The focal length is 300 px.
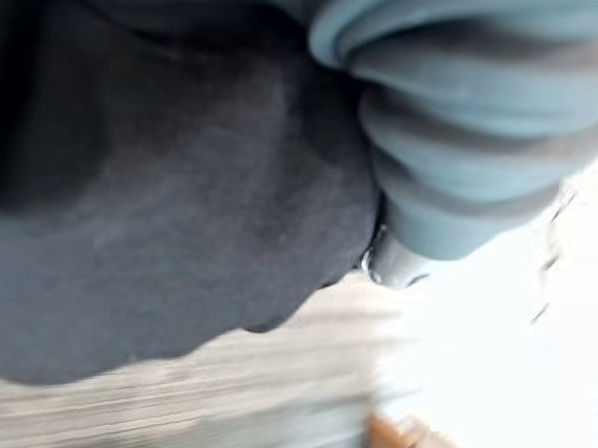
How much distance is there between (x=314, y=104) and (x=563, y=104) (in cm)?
5.7

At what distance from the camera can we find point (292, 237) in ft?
0.30

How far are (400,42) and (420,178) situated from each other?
3.5 centimetres

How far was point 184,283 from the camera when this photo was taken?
0.304ft

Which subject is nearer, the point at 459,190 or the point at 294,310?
the point at 459,190

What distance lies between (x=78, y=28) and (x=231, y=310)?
8.7 cm

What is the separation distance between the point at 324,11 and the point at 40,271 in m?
0.10

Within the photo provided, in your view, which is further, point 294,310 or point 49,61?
point 294,310

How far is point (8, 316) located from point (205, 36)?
11.1cm

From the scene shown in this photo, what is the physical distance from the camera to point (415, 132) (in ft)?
0.24

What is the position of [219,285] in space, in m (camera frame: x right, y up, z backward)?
(-0.025, -0.019, -0.096)

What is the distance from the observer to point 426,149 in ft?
0.24

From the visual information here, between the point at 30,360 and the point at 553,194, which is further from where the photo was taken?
the point at 30,360

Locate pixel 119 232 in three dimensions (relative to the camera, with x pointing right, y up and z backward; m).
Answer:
(-0.043, -0.002, -0.076)

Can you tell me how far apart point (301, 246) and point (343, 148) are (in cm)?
3.2

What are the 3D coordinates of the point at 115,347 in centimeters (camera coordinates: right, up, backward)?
(-7.6, -5.1, -12.8)

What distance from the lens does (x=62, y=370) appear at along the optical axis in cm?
12.0

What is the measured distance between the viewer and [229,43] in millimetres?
76

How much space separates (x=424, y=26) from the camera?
62 millimetres

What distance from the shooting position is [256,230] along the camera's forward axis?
88 mm

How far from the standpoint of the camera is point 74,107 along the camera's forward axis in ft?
0.23
